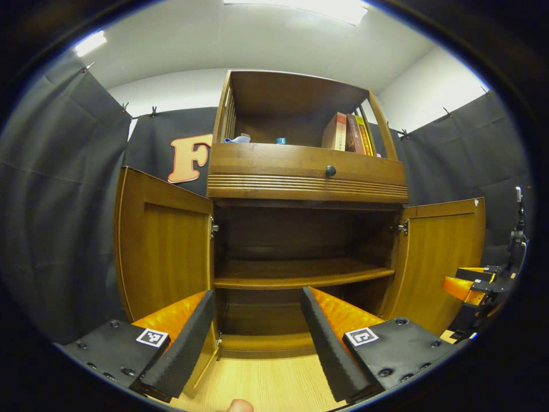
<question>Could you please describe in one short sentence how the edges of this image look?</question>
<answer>The image has strong fisheye distortion, with dark, rounded edges.</answer>
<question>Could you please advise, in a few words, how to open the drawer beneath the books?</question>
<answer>Grip the knob and pull gently.</answer>
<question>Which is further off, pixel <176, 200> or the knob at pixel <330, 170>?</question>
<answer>knob at pixel <330, 170></answer>
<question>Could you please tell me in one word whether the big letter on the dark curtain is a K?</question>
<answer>F</answer>
